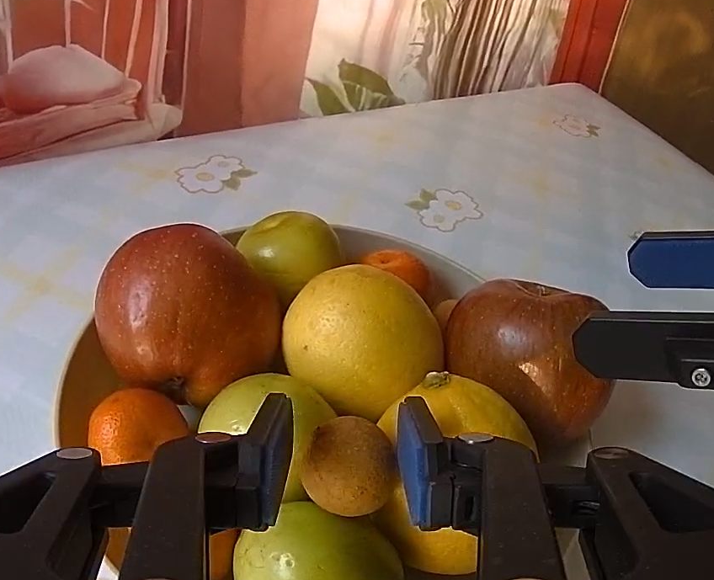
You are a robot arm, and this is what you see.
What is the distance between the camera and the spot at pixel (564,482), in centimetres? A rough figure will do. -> Estimated at 10 cm.
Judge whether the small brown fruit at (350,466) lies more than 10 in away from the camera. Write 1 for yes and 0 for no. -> 0
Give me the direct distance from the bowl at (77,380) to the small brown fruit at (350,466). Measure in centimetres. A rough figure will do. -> Roughly 10 cm.
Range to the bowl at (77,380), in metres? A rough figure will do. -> Roughly 0.20 m from the viewpoint.
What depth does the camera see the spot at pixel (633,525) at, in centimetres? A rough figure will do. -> Maybe 7 cm.
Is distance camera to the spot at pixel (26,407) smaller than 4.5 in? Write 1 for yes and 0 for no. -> 0
